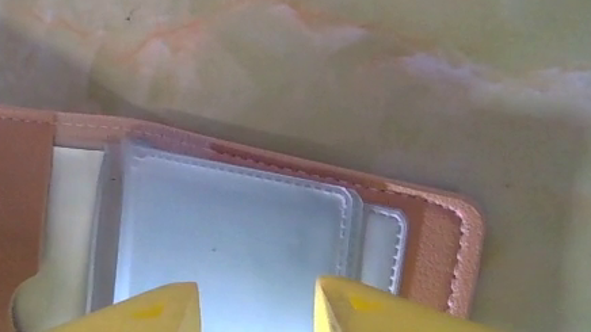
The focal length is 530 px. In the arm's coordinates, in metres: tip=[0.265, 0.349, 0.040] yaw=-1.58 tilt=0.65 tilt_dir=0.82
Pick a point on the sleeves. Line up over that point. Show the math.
Sleeves: pixel (243, 239)
Going straight down, the gripper lands at: (296, 274)
Offset right in the image ≈ -0.011 m
Offset up in the image ≈ 0.006 m
Image right, in the arm's axes = (cos(yaw), sin(yaw)) = (cos(-1.58), sin(-1.58)) = (-0.009, -1.000)
Image up, in the arm's axes = (-sin(yaw), cos(yaw)) = (1.000, -0.009)
Move = offset right · image right + offset up · image up = -0.011 · (-0.009, -1.000) + 0.006 · (1.000, -0.009) = (0.006, 0.011) m
Goal = tip + move = (0.265, 0.349) + (0.006, 0.011) = (0.271, 0.360) m
Distance to move = √(0.006² + 0.011²) = 0.013 m
Lined up to begin with (within 0.02 m)? 0.013 < 0.02, so yes
